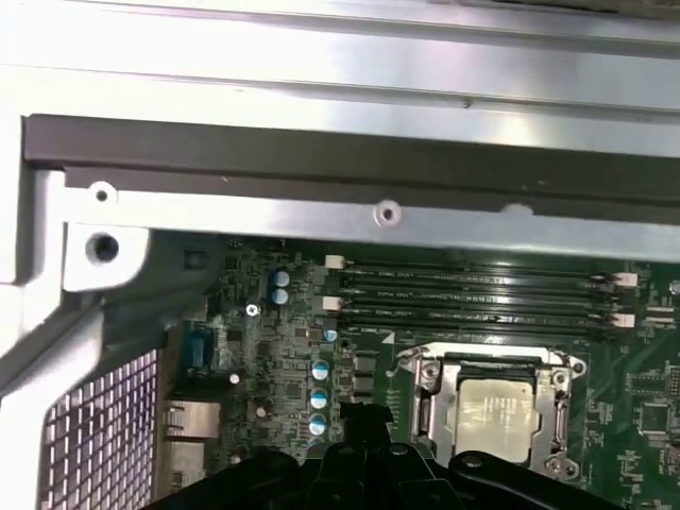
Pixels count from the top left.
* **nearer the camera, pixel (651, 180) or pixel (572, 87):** pixel (651, 180)
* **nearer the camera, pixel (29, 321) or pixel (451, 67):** pixel (29, 321)
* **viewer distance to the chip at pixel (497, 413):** 220 mm
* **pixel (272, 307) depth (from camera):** 226 mm
